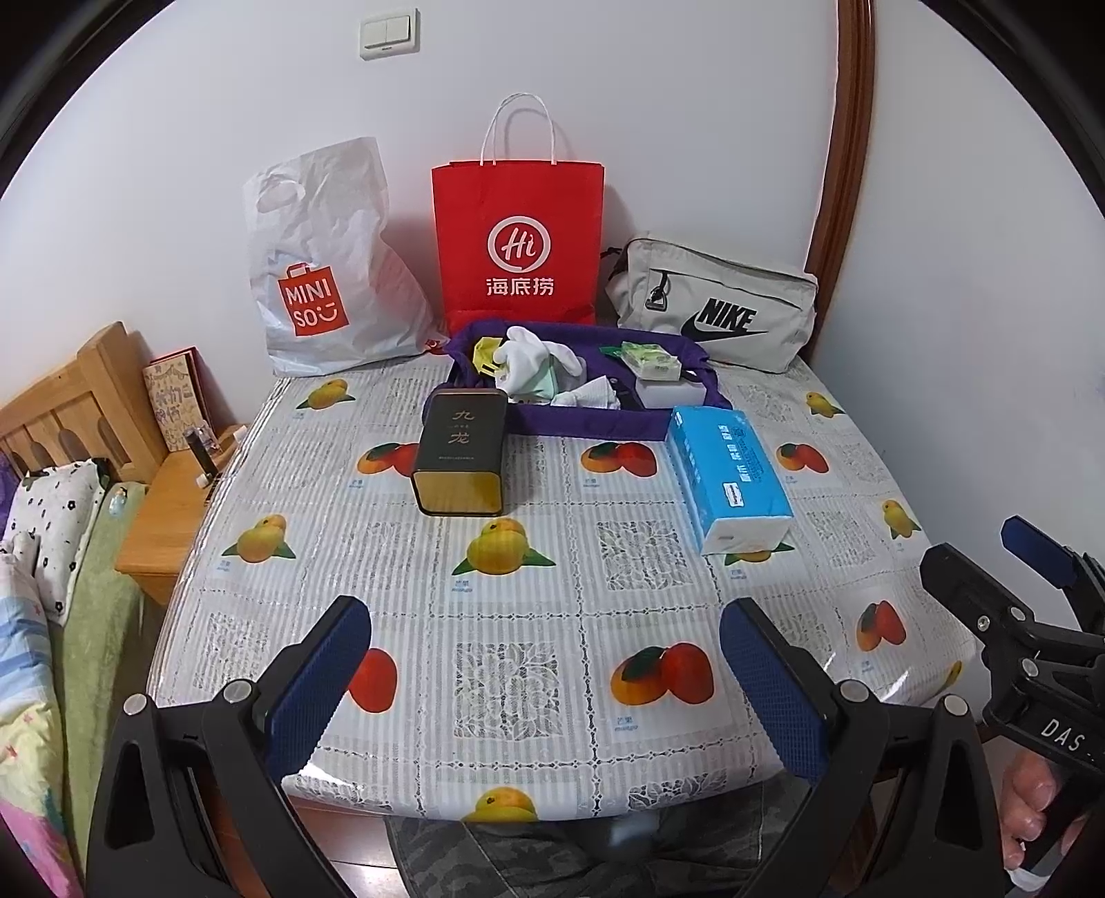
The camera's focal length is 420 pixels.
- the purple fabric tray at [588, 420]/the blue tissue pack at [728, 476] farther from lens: the purple fabric tray
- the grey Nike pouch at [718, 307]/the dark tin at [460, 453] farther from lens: the grey Nike pouch
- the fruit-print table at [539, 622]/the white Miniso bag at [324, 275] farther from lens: the white Miniso bag
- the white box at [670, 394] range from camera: 0.501 meters
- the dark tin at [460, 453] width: 0.078 meters
